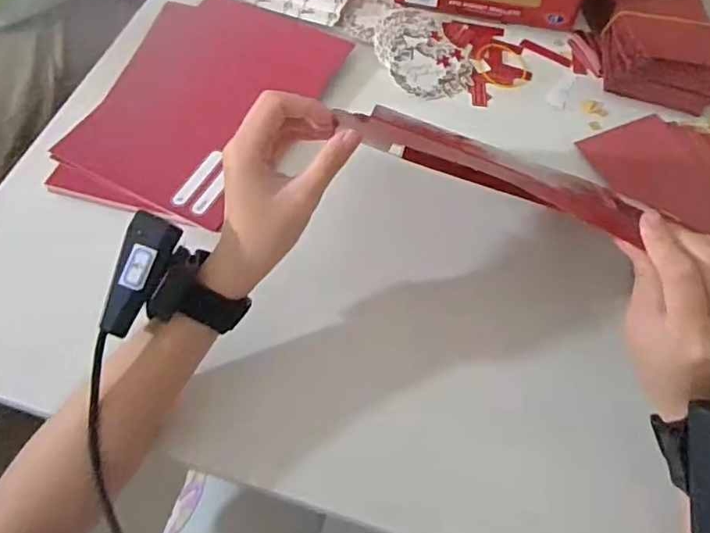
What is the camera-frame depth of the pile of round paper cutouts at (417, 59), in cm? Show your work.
Edge pixels: (389, 10), (457, 94)
Actual size across the view: about 11.6 cm
Size in pixels = sqrt((457 - 389)^2 + (94 - 10)^2) = 108 px
Focal length: about 580 px
Distance = focal length * actual size / size in pixels = 580 * 11.6 / 108 = 62.3 cm
